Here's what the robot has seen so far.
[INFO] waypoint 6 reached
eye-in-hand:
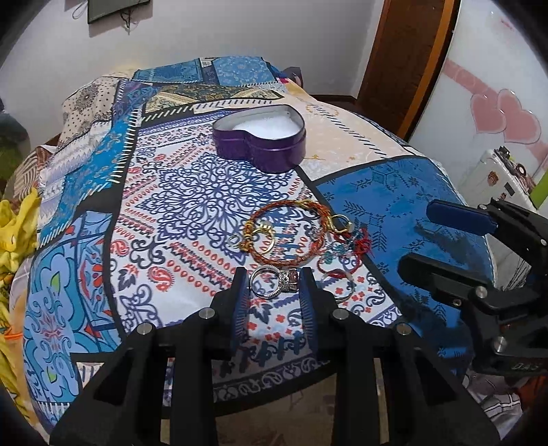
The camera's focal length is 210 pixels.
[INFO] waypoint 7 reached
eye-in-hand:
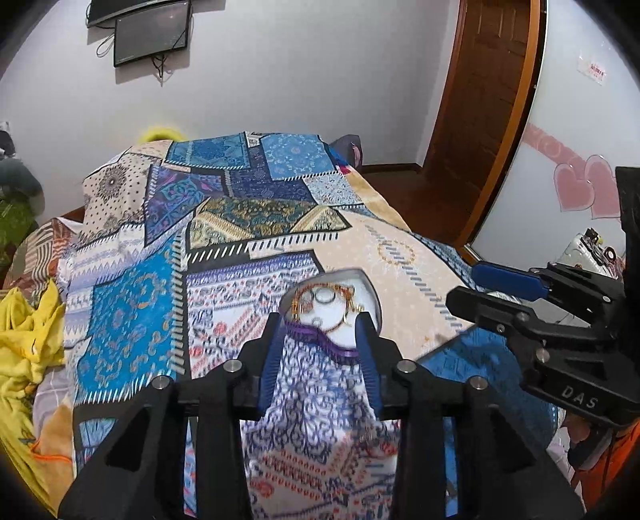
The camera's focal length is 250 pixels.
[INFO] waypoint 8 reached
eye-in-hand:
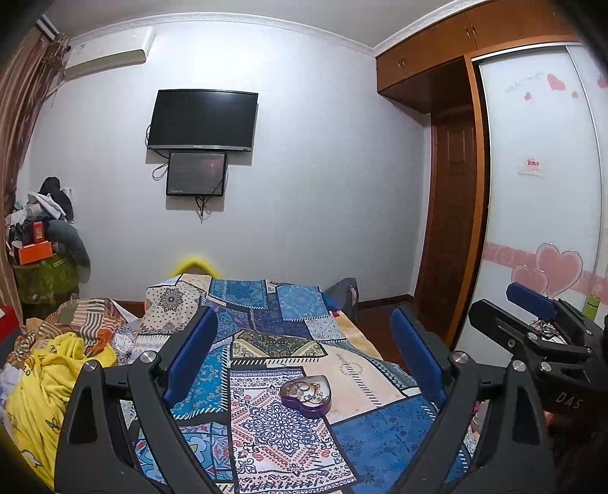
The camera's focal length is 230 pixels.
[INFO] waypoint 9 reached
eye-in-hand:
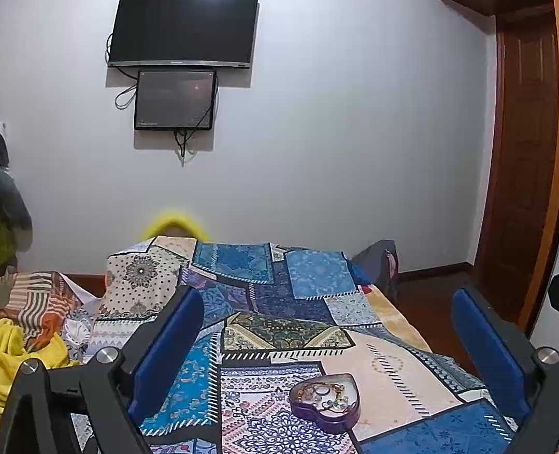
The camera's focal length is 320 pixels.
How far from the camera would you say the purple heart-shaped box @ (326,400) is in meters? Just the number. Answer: 0.399
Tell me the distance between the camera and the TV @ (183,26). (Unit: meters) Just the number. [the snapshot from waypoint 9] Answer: 1.263
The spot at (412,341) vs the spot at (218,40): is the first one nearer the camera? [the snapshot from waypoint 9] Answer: yes
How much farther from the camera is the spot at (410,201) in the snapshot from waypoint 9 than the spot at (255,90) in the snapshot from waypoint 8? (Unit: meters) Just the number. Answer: 0.496
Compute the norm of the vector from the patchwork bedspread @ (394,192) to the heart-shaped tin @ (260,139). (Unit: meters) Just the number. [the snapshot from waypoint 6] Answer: 0.132
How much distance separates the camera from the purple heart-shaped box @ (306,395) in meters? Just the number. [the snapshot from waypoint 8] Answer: 0.381
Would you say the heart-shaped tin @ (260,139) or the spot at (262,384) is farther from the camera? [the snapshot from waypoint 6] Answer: heart-shaped tin @ (260,139)
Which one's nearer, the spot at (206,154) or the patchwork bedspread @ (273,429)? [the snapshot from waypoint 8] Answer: patchwork bedspread @ (273,429)
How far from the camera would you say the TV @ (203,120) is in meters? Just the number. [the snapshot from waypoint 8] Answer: 1.270
